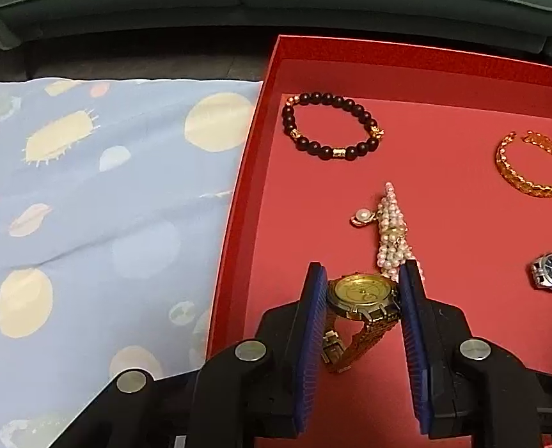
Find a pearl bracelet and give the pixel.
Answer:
(393, 225)

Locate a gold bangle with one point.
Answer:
[534, 163]

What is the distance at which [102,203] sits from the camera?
0.757 feet

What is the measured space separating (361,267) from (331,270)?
1.5 cm

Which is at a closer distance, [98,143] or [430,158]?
[430,158]

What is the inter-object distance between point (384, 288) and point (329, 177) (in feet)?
0.398

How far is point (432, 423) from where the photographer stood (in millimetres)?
64

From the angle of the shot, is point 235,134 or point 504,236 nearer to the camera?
point 504,236

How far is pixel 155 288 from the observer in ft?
0.654

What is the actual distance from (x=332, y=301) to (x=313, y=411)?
6.9 centimetres

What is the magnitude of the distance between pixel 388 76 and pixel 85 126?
0.746 ft

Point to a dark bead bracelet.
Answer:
(332, 126)

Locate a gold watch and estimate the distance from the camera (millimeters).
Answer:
(361,294), 120 millimeters

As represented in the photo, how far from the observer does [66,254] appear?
0.213 metres

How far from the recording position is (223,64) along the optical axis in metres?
0.958

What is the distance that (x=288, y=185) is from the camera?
22.9cm

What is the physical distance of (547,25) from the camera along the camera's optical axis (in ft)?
1.965

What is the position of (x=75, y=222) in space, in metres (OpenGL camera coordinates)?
(-0.126, -0.002, -0.224)

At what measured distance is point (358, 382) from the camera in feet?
0.539

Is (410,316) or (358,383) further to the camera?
(358,383)

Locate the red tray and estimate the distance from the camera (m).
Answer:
(237,221), 0.168 m

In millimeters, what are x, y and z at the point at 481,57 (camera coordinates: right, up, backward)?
(136, 112, -224)
